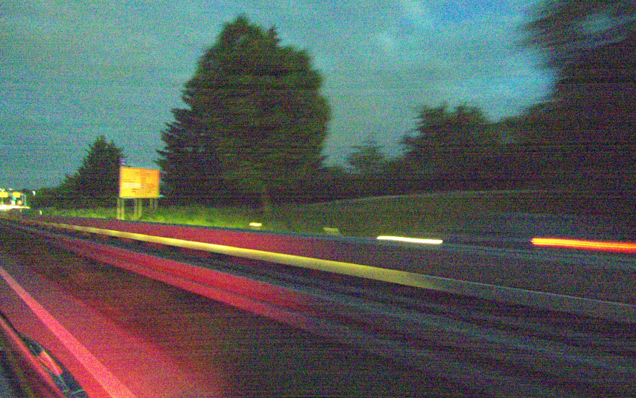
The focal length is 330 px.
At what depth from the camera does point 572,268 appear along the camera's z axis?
615cm

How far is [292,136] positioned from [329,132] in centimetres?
391

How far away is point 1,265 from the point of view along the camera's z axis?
8.20 metres

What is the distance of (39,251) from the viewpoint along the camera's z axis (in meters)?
7.52

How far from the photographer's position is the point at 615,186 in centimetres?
1176

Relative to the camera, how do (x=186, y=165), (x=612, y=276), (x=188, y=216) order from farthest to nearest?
(x=186, y=165) → (x=188, y=216) → (x=612, y=276)

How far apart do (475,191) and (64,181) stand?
89.7 metres

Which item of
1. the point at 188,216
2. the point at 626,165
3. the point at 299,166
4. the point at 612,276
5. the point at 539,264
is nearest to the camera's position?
the point at 612,276

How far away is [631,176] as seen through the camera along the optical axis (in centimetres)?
1143

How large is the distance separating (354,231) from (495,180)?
31.2 feet

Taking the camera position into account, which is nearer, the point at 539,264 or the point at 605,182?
the point at 539,264

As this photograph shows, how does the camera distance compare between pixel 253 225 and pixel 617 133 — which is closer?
pixel 617 133

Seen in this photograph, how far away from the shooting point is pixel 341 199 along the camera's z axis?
2784cm

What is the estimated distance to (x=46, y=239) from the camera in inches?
357

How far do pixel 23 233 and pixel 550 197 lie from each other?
19606mm

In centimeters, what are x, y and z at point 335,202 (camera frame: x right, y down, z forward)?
(188, 38, 2821)

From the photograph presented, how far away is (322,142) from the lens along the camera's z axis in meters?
23.9

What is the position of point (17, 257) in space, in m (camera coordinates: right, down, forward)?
(-8.11, 1.59, 9.05)

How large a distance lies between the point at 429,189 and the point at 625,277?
58.5 ft

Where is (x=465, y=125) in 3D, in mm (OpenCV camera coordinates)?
(17507, -8023, 37823)

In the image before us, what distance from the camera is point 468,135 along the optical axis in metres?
36.8

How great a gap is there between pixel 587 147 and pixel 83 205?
83.0m

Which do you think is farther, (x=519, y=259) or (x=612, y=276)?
(x=519, y=259)
